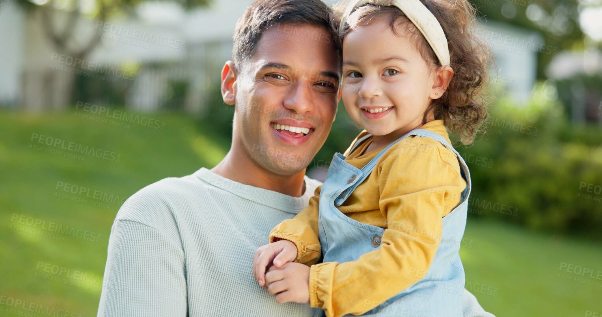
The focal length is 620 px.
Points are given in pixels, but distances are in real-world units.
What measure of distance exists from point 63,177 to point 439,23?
9.13 metres

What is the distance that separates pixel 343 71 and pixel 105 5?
1735cm

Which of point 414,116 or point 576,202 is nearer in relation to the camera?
point 414,116

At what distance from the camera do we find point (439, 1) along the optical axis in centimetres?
231

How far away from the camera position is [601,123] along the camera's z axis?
23.7 m

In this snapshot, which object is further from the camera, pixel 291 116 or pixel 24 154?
pixel 24 154

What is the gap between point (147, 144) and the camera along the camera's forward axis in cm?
1234

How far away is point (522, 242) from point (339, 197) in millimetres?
9329

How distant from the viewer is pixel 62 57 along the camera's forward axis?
18212 mm

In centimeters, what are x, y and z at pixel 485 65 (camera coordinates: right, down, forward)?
(71, -36, 240)

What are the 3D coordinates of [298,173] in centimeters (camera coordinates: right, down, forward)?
(-1, 6, 259)

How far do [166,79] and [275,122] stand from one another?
14582mm

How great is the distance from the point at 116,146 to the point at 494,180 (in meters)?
7.36

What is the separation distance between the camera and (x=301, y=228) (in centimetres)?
210

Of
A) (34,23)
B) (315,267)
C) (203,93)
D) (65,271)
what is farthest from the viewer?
(34,23)

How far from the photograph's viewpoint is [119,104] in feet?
56.5

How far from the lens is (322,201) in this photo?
7.17ft

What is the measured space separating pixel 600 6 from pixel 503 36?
14.5 metres

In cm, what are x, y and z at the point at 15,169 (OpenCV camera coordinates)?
(-469, 18, 1011)

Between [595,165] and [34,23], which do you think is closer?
[595,165]

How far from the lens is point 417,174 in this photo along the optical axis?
190 centimetres

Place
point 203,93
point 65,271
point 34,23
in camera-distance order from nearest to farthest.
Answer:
point 65,271 → point 203,93 → point 34,23

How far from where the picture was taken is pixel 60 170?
409 inches
